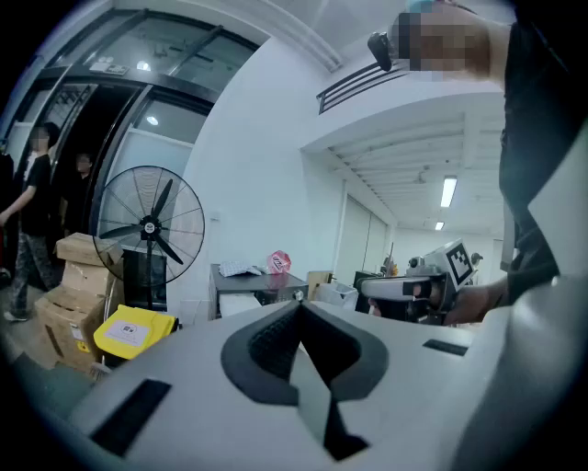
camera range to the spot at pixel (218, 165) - 3.8 feet.
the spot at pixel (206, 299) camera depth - 3.8 feet.
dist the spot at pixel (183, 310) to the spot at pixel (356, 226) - 10.9 feet.
